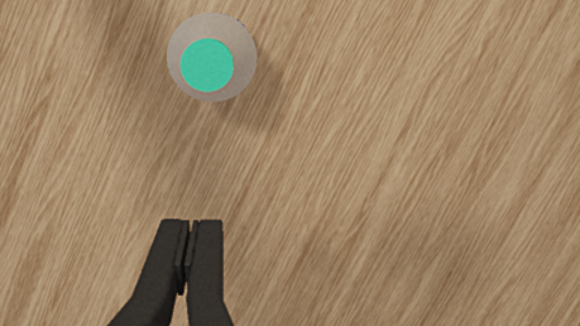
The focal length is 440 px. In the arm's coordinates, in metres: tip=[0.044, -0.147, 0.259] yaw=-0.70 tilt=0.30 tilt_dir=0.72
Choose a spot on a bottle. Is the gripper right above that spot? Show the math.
Bottle: pixel (211, 57)
Going straight down, the gripper lands at: (223, 89)
Error right in the image ≈ -0.001 m
Error up in the image ≈ 0.045 m
Image right, in the arm's axes = (cos(yaw), sin(yaw)) = (cos(-0.70), sin(-0.70)) = (0.765, -0.644)
Image up, in the arm's axes = (-sin(yaw), cos(yaw)) = (0.644, 0.765)
Move = error right * image right + error up * image up = -0.001 * (0.765, -0.644) + 0.045 * (0.644, 0.765) = (0.028, 0.035) m
Goal = tip + move = (0.044, -0.147) + (0.028, 0.035) = (0.072, -0.112) m
Distance to move = sqrt(0.028^2 + 0.035^2) = 0.045 m
Lined up (within 0.02 m)? 0.045 >= 0.02, so no
